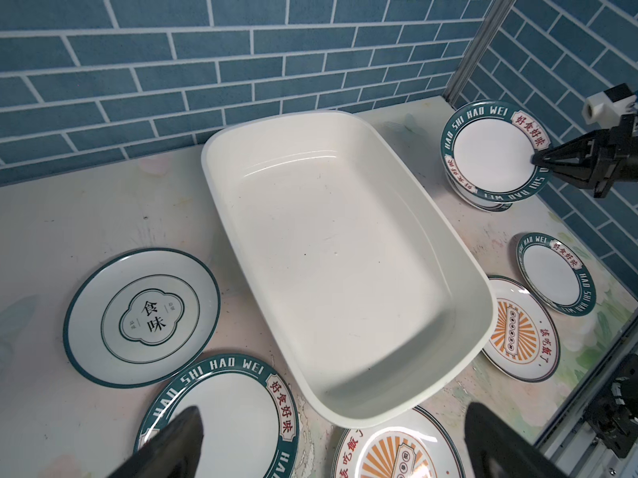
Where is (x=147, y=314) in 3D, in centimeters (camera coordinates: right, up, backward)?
(-23.5, -9.8, -37.7)

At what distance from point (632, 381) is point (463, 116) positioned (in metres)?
0.518

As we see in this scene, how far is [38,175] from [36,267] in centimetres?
17.8

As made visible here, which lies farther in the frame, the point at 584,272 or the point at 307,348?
the point at 584,272

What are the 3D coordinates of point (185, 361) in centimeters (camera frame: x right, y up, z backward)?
(-17.4, -15.1, -35.1)

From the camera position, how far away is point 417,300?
451 millimetres

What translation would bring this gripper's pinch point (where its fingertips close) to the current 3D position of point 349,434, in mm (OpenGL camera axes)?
(36, -181, -242)

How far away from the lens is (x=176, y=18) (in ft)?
1.378

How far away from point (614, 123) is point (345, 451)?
581 mm

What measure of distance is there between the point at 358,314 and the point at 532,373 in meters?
0.318

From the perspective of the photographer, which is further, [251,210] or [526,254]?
[526,254]

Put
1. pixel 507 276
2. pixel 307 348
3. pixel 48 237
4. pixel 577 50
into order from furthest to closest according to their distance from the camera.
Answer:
pixel 577 50
pixel 507 276
pixel 48 237
pixel 307 348

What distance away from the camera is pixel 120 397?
327mm

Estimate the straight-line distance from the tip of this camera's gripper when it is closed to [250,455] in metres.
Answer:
0.302

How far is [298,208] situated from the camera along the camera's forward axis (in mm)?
496

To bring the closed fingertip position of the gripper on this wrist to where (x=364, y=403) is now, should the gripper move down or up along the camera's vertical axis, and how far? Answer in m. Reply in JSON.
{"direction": "down", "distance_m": 0.145}

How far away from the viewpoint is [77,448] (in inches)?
11.74

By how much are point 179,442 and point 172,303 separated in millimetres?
356

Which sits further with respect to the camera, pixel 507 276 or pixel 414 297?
pixel 507 276

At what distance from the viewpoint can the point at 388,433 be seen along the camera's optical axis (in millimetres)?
341

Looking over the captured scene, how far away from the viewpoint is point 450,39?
0.713m

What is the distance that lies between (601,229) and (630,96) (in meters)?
0.397

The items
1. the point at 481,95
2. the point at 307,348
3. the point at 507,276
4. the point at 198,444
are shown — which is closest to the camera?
the point at 198,444

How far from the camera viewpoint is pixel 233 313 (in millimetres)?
397

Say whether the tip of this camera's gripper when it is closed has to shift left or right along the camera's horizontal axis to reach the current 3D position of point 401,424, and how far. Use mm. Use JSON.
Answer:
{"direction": "right", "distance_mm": 110}

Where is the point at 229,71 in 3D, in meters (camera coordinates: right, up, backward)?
(-0.158, 0.273, -0.508)

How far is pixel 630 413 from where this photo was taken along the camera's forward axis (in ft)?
1.290
